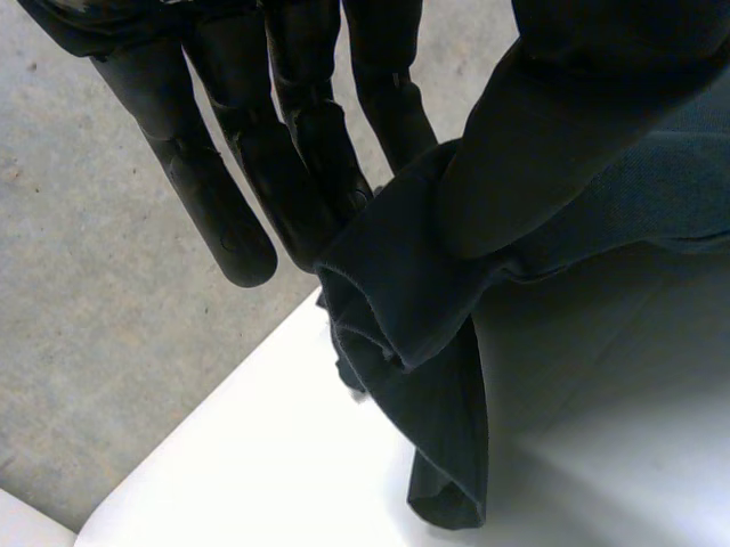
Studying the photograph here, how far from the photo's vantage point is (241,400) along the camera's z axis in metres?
0.597

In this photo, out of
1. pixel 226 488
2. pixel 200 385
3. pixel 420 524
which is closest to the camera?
pixel 420 524

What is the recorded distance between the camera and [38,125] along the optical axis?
1.937ft

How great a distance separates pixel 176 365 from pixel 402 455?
49.0cm

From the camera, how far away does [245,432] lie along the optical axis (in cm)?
51.0

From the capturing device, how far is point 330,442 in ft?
1.265

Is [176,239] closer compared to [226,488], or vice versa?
[226,488]

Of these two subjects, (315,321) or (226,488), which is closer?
(226,488)

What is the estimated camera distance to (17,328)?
0.607m

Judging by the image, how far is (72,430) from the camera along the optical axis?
0.646 meters

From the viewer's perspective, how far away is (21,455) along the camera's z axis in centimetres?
62.4

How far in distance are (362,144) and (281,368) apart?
40.6cm

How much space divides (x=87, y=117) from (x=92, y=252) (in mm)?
186

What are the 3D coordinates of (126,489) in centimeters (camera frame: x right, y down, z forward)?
(-34.6, 30.6, 63.9)

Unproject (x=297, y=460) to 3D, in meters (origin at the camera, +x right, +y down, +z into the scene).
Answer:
(-0.061, 0.163, 0.396)

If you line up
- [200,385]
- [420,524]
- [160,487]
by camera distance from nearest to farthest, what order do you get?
[420,524], [160,487], [200,385]

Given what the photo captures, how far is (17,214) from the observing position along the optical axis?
1.945ft

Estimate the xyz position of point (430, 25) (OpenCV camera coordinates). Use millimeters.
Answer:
(115, -451, 795)

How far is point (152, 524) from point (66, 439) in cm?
25.7

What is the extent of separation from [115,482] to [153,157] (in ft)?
1.616

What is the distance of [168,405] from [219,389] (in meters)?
0.083

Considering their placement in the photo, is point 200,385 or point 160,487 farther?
point 200,385

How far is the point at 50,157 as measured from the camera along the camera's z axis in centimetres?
60.0
